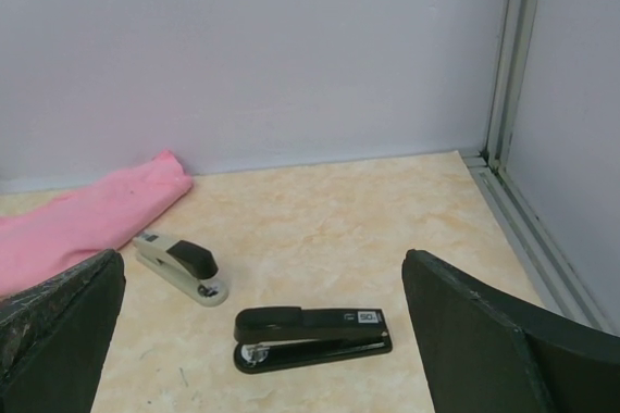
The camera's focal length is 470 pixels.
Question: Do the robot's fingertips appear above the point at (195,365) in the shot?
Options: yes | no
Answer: yes

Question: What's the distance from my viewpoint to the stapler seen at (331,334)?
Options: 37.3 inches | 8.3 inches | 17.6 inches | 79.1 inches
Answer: 17.6 inches

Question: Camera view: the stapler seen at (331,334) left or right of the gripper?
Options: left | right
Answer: right

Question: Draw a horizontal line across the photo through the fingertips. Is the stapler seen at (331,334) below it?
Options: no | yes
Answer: yes

